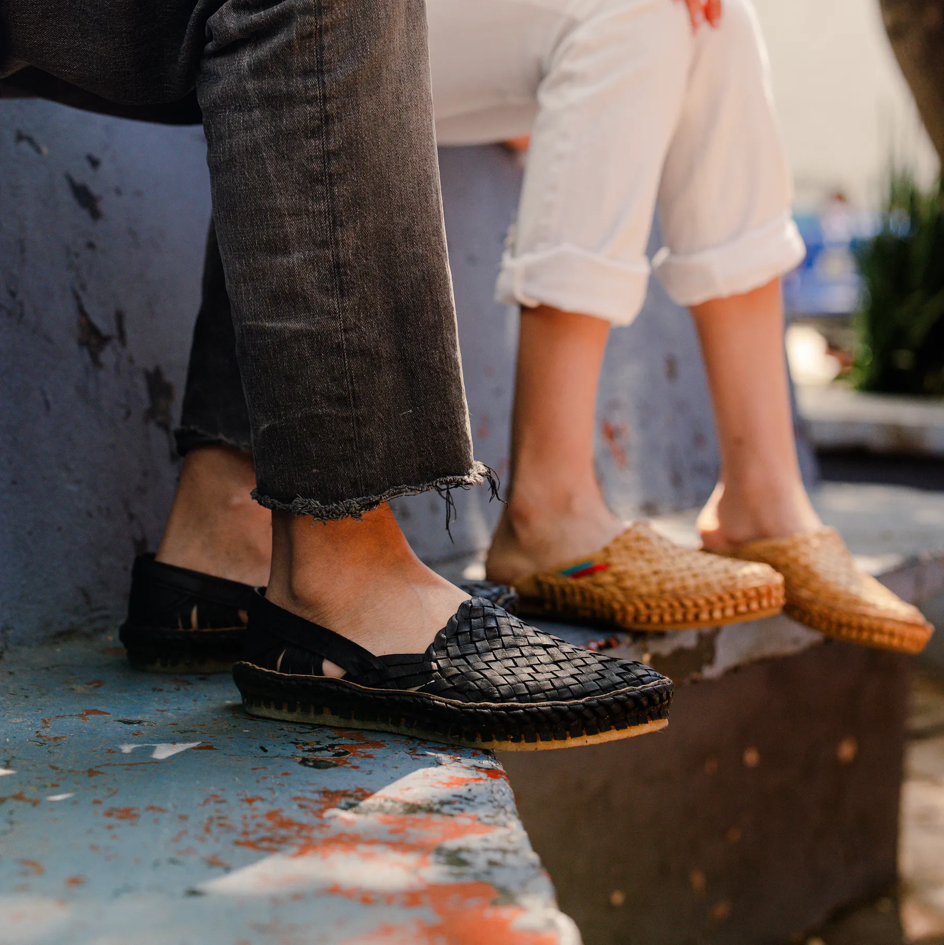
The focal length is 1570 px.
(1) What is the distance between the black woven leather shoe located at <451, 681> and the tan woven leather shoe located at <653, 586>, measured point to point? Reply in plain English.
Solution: 0.3 meters or so.
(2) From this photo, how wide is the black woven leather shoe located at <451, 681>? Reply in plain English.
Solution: Maybe 0.1 meters.
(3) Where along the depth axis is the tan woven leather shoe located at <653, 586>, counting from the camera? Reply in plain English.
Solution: 1.2 meters or so.
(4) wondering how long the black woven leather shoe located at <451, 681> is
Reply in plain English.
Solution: 0.3 meters or so.
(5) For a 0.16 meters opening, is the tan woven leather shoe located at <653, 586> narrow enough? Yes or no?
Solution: yes
